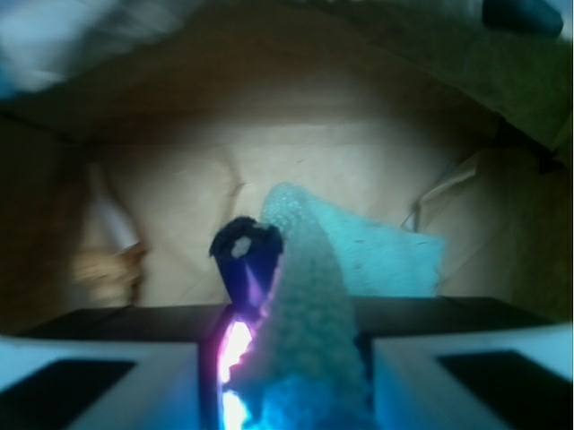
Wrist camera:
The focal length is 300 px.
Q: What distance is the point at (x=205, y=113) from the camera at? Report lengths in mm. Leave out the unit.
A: 156
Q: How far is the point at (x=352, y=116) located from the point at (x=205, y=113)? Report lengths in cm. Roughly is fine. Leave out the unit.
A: 8
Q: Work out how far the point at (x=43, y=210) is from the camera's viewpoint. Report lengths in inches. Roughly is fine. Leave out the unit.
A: 6
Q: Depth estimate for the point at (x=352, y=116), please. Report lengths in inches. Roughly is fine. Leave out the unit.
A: 6
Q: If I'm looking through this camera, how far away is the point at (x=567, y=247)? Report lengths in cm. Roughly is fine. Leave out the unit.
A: 13
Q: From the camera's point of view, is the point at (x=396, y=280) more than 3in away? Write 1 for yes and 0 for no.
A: 1
